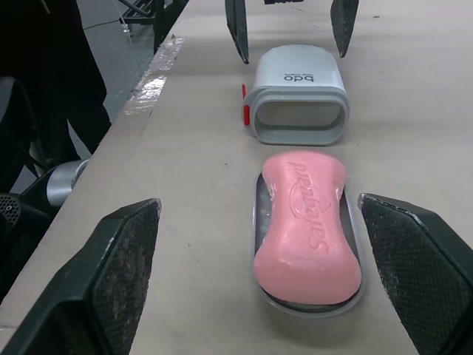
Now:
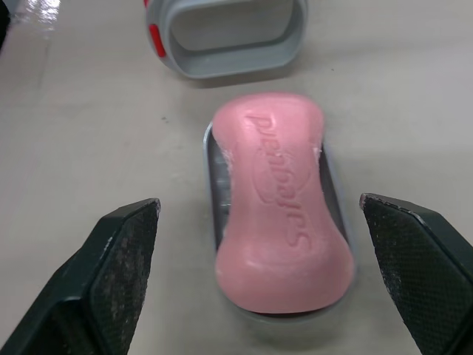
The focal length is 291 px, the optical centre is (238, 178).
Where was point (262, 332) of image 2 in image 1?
[284, 325]
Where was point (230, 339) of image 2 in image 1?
[257, 326]
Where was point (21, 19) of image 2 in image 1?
[137, 94]
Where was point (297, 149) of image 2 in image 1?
[323, 187]
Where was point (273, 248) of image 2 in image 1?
[299, 249]
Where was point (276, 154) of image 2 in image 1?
[307, 188]
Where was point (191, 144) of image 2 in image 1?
[243, 184]
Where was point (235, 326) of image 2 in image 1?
[262, 317]
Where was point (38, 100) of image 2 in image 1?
[138, 143]
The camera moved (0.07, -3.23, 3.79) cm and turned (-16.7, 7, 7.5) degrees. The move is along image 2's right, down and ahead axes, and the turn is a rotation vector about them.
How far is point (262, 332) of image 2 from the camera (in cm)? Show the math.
Match in image 1: (284, 325)
Lens distortion: small
With the camera's turn undone = (284, 325) rotated by (16.7, -7, -7.5) degrees = (257, 225)
Disparity in y = 225 − 332 = -107 px
Pixels from centre = 225 − 178 = 47 px
Depth = (focal length × move down − pixels from centre × move ahead) ÷ disparity = (291 × (-3.23) − 47 × 3.79) ÷ (-107) = (-939.93 − 178.13) ÷ (-107) = -1118.06 ÷ (-107) = 10.4 cm
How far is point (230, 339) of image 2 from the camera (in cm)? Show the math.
Match in image 1: (257, 326)
Lens distortion: small
With the camera's turn undone = (257, 326) rotated by (16.7, -7, -7.5) degrees = (233, 229)
Disparity in y = 229 − 339 = -110 px
Pixels from centre = 229 − 178 = 51 px
Depth = (focal length × move down − pixels from centre × move ahead) ÷ disparity = (291 × (-3.23) − 51 × 3.79) ÷ (-110) = (-939.93 − 193.29) ÷ (-110) = -1133.22 ÷ (-110) = 10.3 cm
